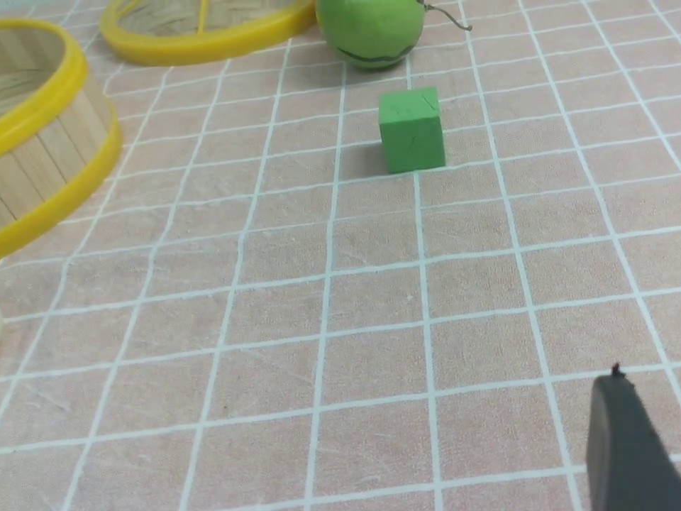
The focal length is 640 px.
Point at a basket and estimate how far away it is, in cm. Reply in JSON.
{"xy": [161, 33], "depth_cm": 54.3}
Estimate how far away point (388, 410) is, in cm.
26.5
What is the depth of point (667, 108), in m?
0.388
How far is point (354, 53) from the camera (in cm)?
46.1
